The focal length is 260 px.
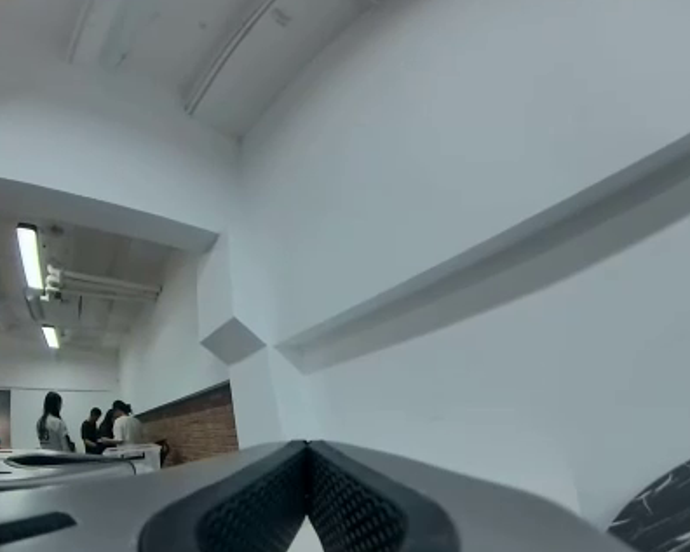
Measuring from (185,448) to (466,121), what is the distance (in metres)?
2.776

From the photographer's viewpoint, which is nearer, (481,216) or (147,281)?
(481,216)

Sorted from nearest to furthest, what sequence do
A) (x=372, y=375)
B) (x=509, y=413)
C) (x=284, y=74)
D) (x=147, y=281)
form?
1. (x=509, y=413)
2. (x=372, y=375)
3. (x=284, y=74)
4. (x=147, y=281)

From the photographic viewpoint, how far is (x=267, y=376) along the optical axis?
1.008m

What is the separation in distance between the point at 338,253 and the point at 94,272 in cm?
293.4

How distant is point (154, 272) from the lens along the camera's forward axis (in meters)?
2.546

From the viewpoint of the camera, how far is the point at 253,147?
4.984 feet

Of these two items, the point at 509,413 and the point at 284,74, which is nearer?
the point at 509,413

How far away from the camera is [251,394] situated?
3.423 ft

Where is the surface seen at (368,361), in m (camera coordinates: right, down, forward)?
(0.093, 0.316, 0.950)

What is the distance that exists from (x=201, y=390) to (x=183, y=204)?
47.66 inches

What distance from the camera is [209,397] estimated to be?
1.591 meters

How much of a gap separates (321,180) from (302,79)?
807 millimetres

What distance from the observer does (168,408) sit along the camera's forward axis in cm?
201.7

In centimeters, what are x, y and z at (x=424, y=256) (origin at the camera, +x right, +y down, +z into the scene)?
(22.4, -5.6, 74.8)

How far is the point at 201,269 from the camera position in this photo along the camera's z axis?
51.36 inches

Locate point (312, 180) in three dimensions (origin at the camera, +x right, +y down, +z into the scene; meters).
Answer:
(-0.130, -0.411, 1.104)

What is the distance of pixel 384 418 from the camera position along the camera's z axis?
2.807ft

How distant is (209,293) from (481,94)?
4.404 ft

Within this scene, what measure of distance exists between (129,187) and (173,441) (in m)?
2.299

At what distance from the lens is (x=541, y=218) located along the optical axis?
2.013 ft

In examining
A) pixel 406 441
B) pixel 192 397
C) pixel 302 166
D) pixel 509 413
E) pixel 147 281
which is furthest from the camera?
pixel 147 281

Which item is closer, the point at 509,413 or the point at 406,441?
the point at 509,413
